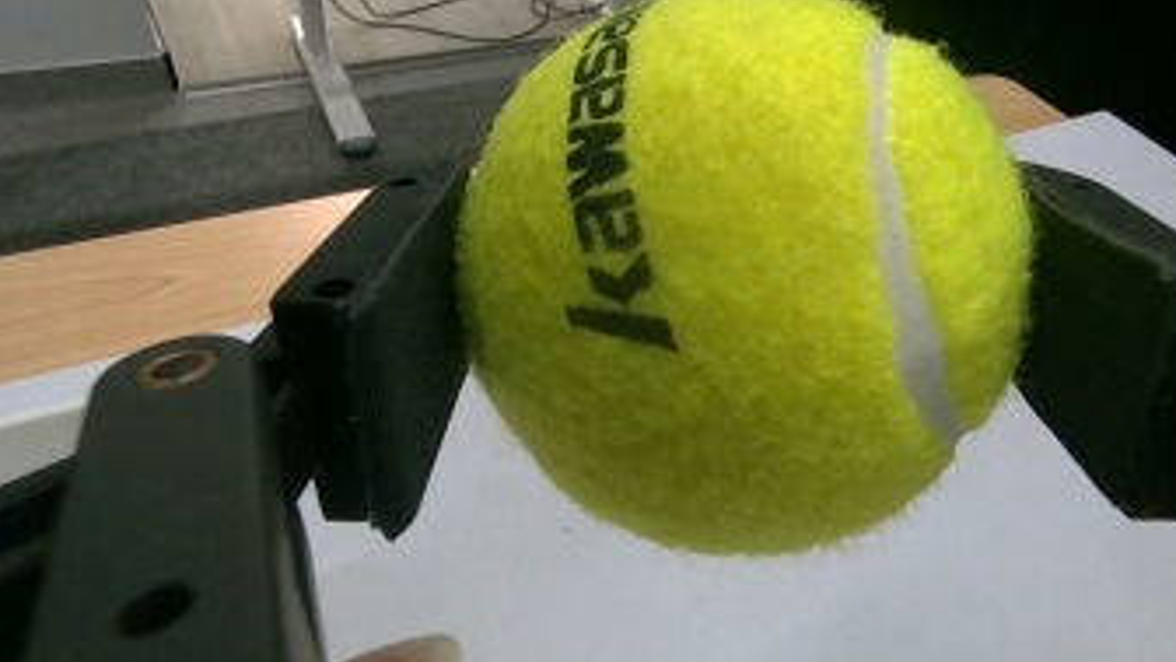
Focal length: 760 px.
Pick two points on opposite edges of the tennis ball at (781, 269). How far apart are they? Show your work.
Actual size ~ 6.6 cm
Opposite edges: (460, 269), (1027, 269)
Size in the image = 1027 - 460 = 567 px
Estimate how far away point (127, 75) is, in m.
1.46
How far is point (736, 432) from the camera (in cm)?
7.7
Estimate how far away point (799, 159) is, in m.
0.07
